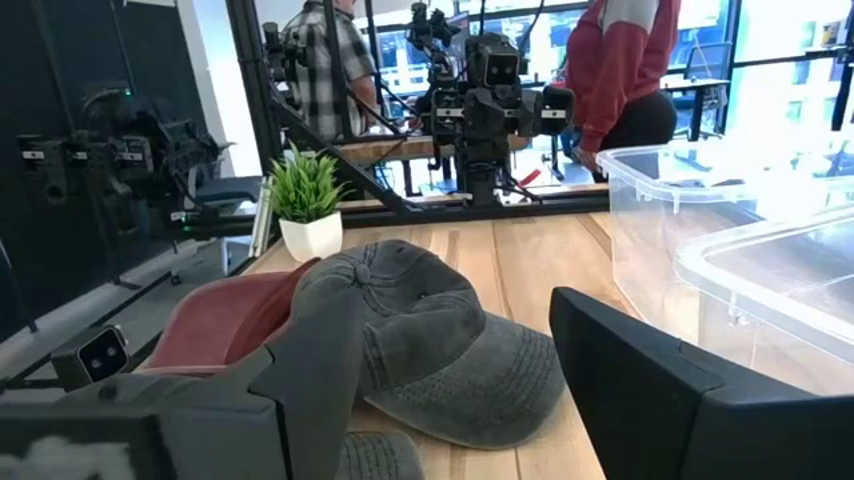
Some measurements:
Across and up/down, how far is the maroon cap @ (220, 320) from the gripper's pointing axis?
Move 22.7 cm left and 18.2 cm down.
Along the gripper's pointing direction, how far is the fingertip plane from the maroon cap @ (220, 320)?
About 30.0 cm.
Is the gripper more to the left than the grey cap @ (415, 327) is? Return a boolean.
False
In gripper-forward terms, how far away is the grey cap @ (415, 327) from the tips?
Estimated 17.7 cm.
